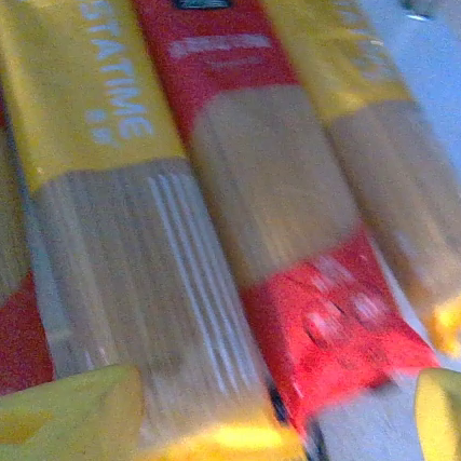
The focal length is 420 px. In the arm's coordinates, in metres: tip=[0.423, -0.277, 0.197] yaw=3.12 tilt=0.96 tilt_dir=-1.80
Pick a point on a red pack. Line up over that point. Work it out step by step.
Red pack: pixel (283, 226)
Spot straight below the gripper: (215, 412)
Gap right in the image ~ 0.028 m
Gap up in the image ~ 0.089 m
Image right, in the arm's axes = (cos(yaw), sin(yaw)) = (cos(3.12), sin(3.12)) = (-1.000, 0.022)
Image up, in the arm's axes = (-sin(yaw), cos(yaw)) = (-0.022, -1.000)
Move = gap right * image right + gap up * image up = 0.028 * (-1.000, 0.022) + 0.089 * (-0.022, -1.000) = (-0.030, -0.088) m
Target = tip + move = (0.423, -0.277) + (-0.030, -0.088) = (0.393, -0.365) m
Length of the move = sqrt((-0.030)**2 + (-0.088)**2) = 0.093 m
Lined up already (within 0.02 m)? 0.093 >= 0.02, so no
